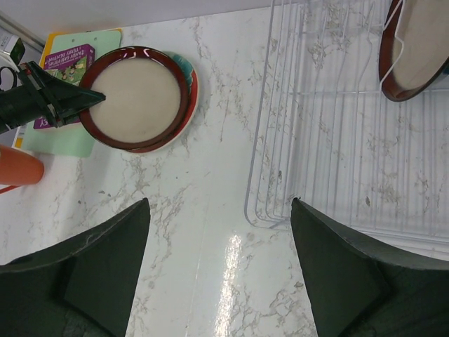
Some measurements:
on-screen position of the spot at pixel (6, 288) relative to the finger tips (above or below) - below
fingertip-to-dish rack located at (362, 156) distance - 12.6 inches
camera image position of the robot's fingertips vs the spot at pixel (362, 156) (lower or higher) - lower
